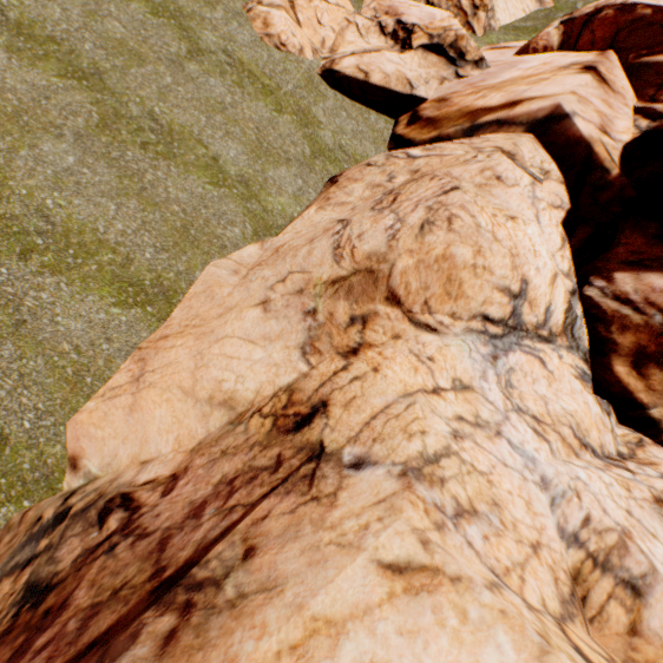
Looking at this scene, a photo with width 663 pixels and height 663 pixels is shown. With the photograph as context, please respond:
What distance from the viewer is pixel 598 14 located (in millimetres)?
11196

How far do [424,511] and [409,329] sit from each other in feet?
9.91

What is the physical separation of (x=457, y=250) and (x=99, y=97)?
7.50 metres

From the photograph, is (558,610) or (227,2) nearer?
(558,610)

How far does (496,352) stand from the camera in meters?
5.39

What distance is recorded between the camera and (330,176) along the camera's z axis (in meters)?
9.20

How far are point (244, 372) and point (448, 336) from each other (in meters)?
3.03

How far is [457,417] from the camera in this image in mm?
4436

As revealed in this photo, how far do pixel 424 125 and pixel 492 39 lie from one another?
1024cm

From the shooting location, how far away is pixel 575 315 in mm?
6213

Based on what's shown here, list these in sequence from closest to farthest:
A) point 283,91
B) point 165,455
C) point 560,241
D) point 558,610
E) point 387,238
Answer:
point 558,610
point 165,455
point 387,238
point 560,241
point 283,91

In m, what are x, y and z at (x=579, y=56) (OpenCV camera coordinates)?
(7.34, -8.15, 10.86)

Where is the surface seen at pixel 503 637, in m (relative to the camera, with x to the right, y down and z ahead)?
(0.92, 1.64, 2.08)

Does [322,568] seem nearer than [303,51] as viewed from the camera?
Yes

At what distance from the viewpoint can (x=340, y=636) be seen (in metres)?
2.07

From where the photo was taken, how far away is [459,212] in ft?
18.3

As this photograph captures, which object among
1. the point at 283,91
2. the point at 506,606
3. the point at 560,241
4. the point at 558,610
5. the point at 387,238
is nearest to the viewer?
the point at 506,606

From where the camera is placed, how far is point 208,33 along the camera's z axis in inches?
357

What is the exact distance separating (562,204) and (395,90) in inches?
225

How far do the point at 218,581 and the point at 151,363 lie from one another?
4.12m

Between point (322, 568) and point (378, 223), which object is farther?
point (378, 223)

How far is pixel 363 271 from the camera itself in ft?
18.6

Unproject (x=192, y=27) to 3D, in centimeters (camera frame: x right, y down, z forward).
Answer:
(-336, -739, 895)
